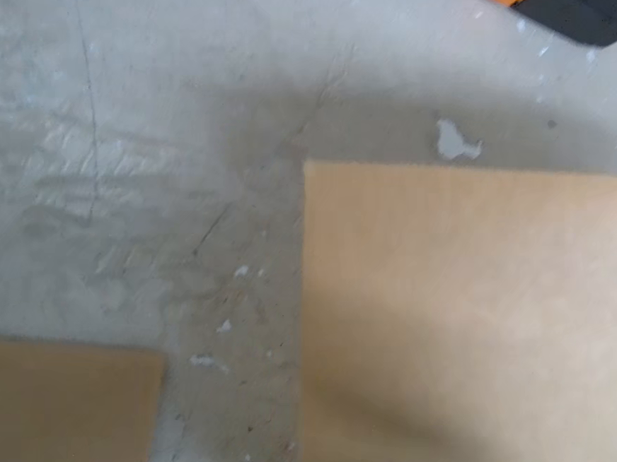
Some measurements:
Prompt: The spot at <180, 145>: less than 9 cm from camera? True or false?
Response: False.

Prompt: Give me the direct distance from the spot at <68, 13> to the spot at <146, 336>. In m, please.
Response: ~0.107 m

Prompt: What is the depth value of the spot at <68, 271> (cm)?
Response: About 17.0 cm.

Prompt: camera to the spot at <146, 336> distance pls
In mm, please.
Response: 171 mm from the camera.

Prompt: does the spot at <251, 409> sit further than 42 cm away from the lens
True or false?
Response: False.

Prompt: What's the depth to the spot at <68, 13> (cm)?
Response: About 19.0 cm.

